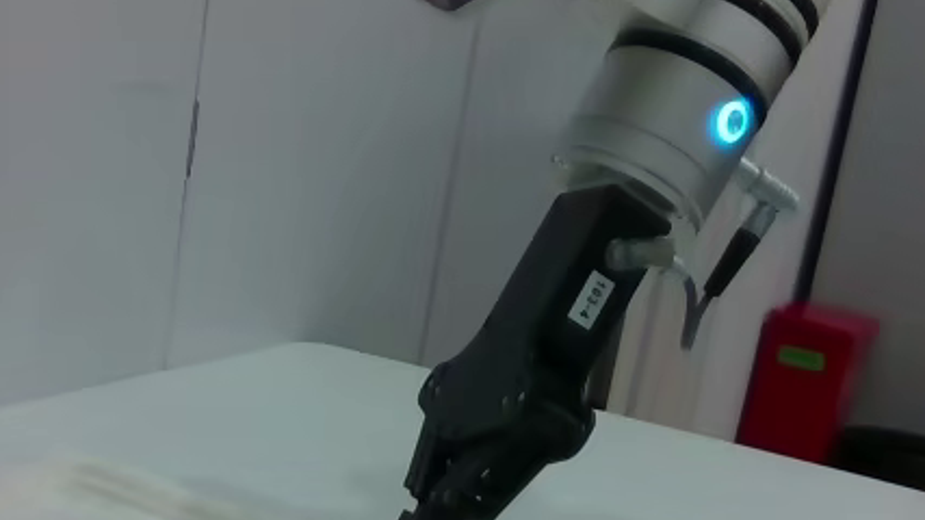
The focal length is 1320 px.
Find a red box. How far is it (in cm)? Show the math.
Location: (813, 347)
Edges: (755, 368), (852, 392)
Size in pixels = sqrt((852 - 755)^2 + (392 - 368)^2) = 100 px
Physical size: about 18.8 cm
Depth = focal length * physical size / size in pixels = 1320 * 18.8 / 100 = 248.2 cm
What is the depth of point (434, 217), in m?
1.073
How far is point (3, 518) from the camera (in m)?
0.518
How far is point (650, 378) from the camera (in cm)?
231.4
